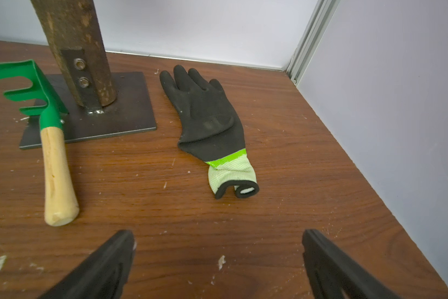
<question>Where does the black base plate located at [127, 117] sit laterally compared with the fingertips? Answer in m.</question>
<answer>left 0.12</answer>
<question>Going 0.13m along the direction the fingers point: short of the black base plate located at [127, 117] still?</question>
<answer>yep</answer>
